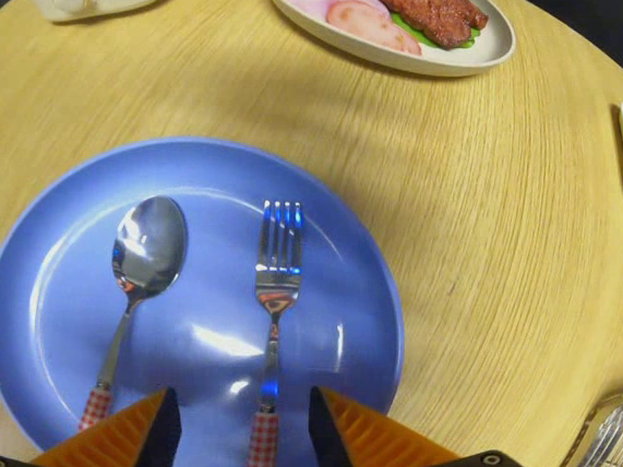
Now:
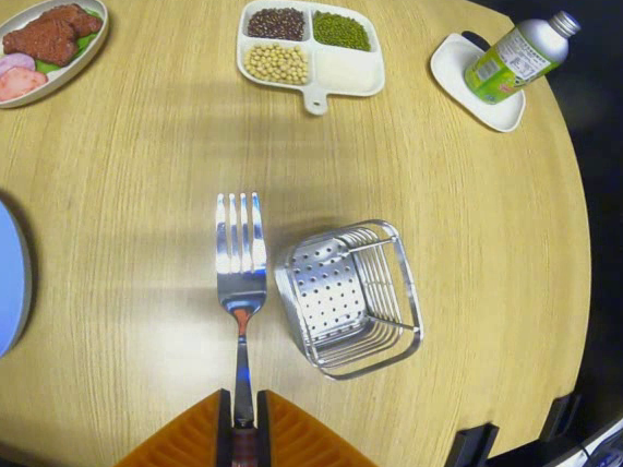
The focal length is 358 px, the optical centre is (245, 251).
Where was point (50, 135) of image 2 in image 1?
[431, 146]
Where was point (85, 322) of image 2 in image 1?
out of view
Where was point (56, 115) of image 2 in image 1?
[438, 116]
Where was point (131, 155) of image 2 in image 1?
[543, 247]
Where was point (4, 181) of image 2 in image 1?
[322, 182]
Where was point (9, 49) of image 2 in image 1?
out of view
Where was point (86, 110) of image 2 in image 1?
[491, 140]
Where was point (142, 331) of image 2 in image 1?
out of view
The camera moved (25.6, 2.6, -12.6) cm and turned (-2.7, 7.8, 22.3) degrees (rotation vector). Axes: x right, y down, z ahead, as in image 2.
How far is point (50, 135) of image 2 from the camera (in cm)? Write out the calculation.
Match in image 1: (431, 146)
Lens distortion: too large to triangulate
Depth ≈ 31.9 cm
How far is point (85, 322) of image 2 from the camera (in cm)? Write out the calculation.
Match in image 1: out of view, so can't triangulate
Depth ≈ 30.4 cm
